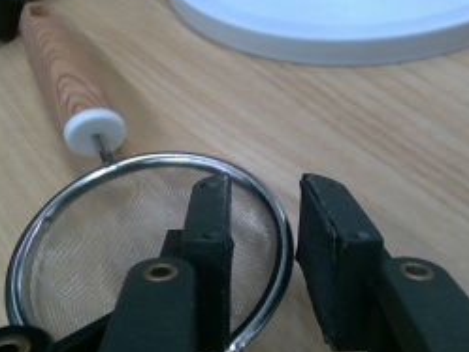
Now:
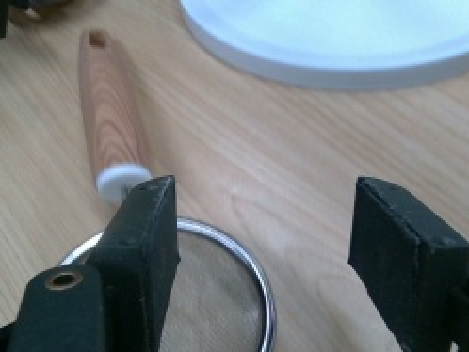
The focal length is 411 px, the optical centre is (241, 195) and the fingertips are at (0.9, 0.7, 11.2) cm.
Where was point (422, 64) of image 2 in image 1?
[435, 32]
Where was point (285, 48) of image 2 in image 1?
[278, 20]
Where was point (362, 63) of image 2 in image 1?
[367, 32]
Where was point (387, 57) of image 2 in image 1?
[395, 25]
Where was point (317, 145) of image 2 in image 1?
[316, 128]
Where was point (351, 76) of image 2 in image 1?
[352, 48]
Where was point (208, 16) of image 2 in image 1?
out of view
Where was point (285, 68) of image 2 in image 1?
[277, 42]
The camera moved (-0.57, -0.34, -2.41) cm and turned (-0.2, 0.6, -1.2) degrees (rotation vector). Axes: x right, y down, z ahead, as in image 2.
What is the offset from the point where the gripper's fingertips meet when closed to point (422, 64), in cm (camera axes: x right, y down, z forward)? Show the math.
Match in image 1: (435, 32)
Lens distortion: small
Corrected for the turn = (435, 32) rotated by (0.2, -0.6, 1.2) degrees = (433, 35)
Parallax in y = 35 - 64 = -29 px
Pixels from centre = 35 - 195 = -160 px
Depth = (focal length × move down - pixels from centre × move ahead) / parallax = (411 × (-0.34) - (-160) × (-2.41)) / (-29) = (-139.74 - 385.6) / (-29) = -525.34 / (-29) = 18.1 cm
Right of the camera = (x - centre x) × depth / focal length = (422 - 241) × 18.1 / 411 = 8.0 cm
Down from the camera = (y - centre y) × depth / focal length = (64 - 195) × 18.1 / 411 = -5.8 cm
Offset = (right, down, depth) - fingertips = (8.0, -5.8, 18.1) - (0.9, 0.7, 11.2) = (7.1, -6.5, 6.9) cm
Would closing now pinch that exact spot? no
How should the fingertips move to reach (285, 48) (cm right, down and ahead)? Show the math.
Match in image 1: (278, 20)
Lens distortion: small
Corrected for the turn = (278, 20) rotated by (0.2, -0.6, 1.2) degrees = (277, 19)
Parallax in y = 19 - 48 = -29 px
Pixels from centre = 19 - 195 = -176 px
Depth = (focal length × move down - pixels from centre × move ahead) / parallax = (411 × (-0.34) - (-176) × (-2.41)) / (-29) = (-139.74 - 424.16) / (-29) = -563.9 / (-29) = 19.4 cm
Right of the camera = (x - centre x) × depth / focal length = (285 - 241) × 19.4 / 411 = 2.1 cm
Down from the camera = (y - centre y) × depth / focal length = (48 - 195) × 19.4 / 411 = -6.9 cm
Offset = (right, down, depth) - fingertips = (2.1, -6.9, 19.4) - (0.9, 0.7, 11.2) = (1.2, -7.6, 8.2) cm
Would closing now pinch that exact spot? no
